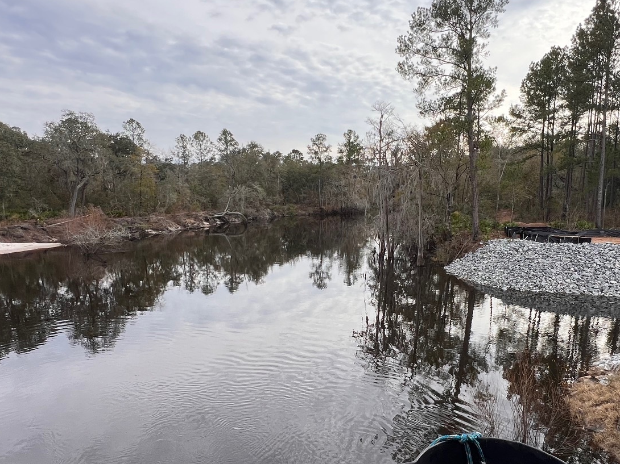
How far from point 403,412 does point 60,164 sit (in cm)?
3450

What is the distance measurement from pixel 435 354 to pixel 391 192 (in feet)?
37.0

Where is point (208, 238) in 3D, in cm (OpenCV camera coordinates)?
(-695, 65, 3272)

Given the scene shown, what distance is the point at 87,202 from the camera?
1467 inches

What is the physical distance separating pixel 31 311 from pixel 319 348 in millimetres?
8290

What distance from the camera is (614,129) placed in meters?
29.7

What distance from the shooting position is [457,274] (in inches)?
673

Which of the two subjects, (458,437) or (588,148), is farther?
(588,148)

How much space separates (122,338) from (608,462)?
893 cm

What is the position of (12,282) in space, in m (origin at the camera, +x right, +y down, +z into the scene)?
(-10.24, 1.87, 16.68)

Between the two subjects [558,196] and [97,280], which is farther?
[558,196]

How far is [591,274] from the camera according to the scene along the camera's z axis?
13.9 meters

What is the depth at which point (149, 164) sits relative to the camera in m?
42.5

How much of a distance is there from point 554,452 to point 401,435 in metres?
1.76

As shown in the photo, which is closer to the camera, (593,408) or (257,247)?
(593,408)

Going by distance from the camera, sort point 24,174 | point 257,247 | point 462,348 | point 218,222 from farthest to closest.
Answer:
point 218,222
point 24,174
point 257,247
point 462,348

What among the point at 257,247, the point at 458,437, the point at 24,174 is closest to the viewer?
the point at 458,437

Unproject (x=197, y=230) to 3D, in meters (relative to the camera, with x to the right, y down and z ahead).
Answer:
(-9.20, 0.06, 39.02)

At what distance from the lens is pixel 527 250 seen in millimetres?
16437

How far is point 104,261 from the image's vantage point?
22.3 metres

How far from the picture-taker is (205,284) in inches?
637

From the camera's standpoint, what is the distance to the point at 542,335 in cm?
939

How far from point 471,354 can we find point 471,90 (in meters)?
14.2
